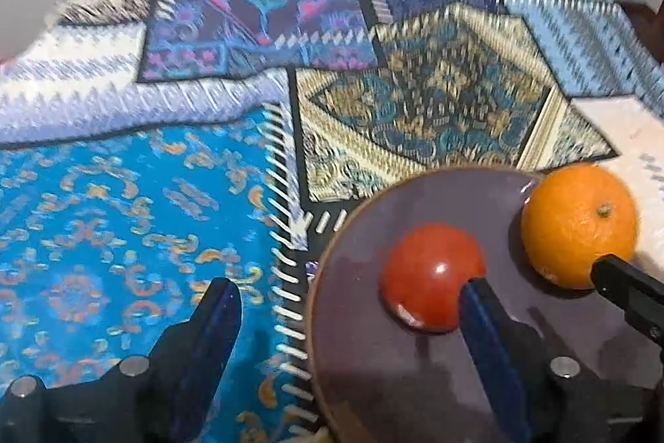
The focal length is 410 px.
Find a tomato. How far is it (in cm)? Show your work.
Position in the image: (431, 278)
Opposite edges: (404, 323), (455, 226)
Size in pixels = √((455 − 404)² + (323 − 226)²) = 110 px
Real size ≈ 4.7 cm
Depth = focal length × real size ÷ size in pixels = 410 × 4.7 ÷ 110 = 17.5 cm
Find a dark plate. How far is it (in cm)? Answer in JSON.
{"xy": [416, 422], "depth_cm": 15.5}
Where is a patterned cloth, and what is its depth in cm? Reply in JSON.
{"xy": [84, 230], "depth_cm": 20.1}
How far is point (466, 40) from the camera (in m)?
0.317
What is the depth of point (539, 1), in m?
0.372
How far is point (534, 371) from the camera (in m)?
0.074
